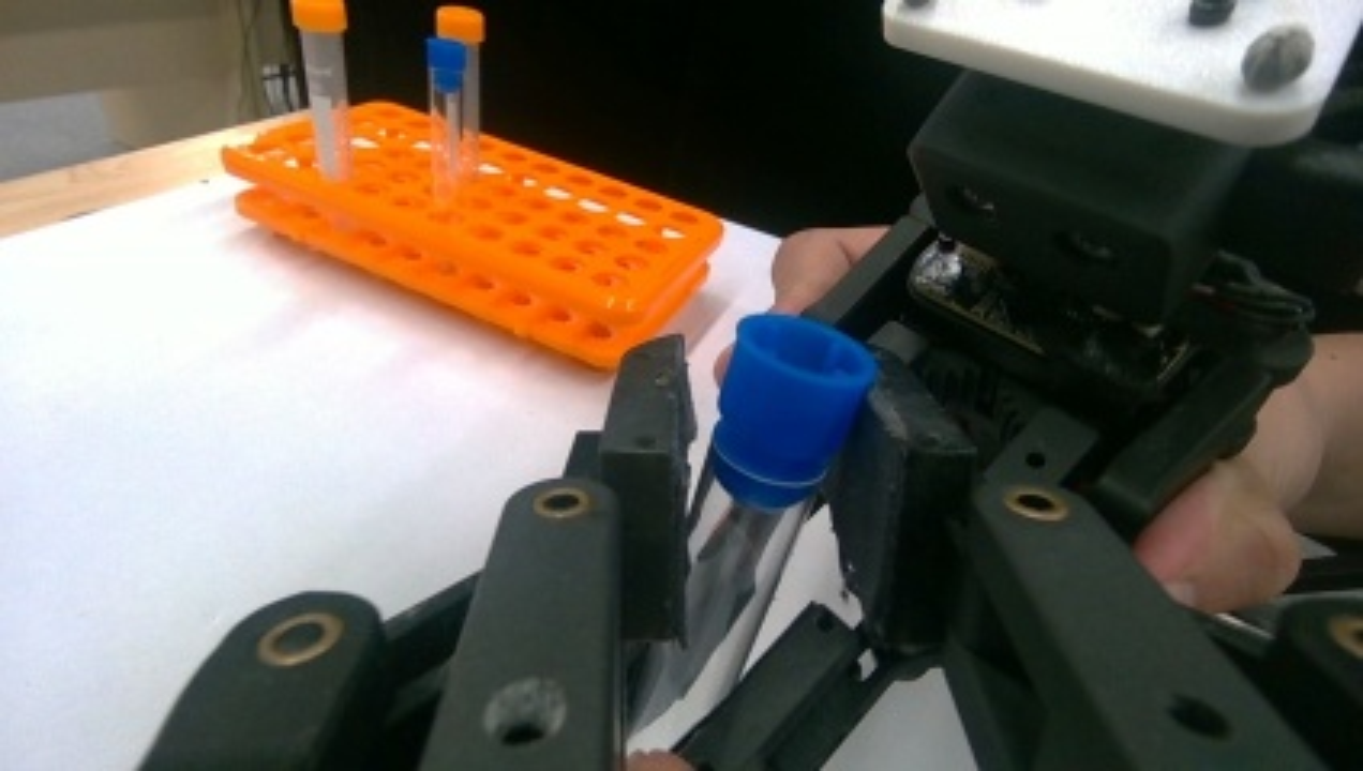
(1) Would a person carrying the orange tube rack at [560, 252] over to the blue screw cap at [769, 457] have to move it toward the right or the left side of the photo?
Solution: right
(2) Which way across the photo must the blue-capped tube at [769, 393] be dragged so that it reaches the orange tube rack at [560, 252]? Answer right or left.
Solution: left
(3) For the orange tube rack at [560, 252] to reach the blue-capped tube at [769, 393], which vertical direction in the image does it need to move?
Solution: down
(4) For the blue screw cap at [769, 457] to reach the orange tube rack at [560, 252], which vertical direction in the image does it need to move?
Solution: up
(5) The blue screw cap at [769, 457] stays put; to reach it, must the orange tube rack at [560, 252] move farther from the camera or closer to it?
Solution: closer
